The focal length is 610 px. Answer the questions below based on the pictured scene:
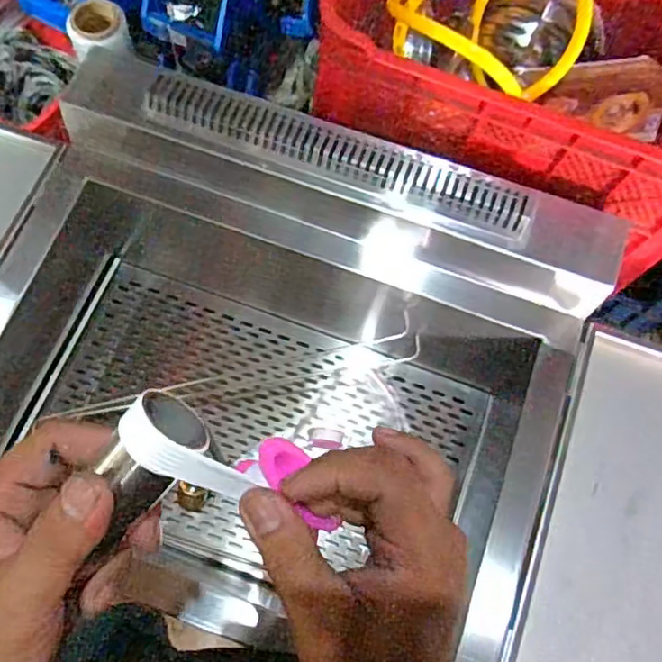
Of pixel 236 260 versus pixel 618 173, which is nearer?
pixel 618 173

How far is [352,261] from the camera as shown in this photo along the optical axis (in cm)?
91.7

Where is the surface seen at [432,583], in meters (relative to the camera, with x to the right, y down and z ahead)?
(0.038, 0.095, 0.224)

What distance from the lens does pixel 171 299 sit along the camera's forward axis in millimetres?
929

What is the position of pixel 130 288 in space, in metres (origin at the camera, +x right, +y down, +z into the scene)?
(-0.308, -0.063, 0.923)

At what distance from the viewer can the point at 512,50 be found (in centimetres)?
86.6

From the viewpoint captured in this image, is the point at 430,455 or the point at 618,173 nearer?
the point at 430,455

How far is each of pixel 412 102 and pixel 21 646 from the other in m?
0.693

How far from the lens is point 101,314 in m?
0.898

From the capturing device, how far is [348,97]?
772 millimetres

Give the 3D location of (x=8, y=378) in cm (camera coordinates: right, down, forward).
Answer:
(-40.7, 6.1, 74.1)

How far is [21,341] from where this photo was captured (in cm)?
74.4

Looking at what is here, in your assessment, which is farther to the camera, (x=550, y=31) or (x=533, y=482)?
(x=550, y=31)

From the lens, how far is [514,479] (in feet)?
2.248

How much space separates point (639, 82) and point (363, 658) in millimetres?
777

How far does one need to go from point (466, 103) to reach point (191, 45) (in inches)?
37.87

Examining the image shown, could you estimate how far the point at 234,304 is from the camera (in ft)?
3.062

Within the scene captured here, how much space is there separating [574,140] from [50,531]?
0.677 meters

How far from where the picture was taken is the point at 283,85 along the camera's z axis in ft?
5.184

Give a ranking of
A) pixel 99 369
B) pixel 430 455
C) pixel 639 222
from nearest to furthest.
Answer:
pixel 430 455 < pixel 639 222 < pixel 99 369

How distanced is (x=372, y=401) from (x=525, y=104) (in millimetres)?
411

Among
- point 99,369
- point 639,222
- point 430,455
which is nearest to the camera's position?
point 430,455

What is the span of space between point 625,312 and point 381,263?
0.966 metres
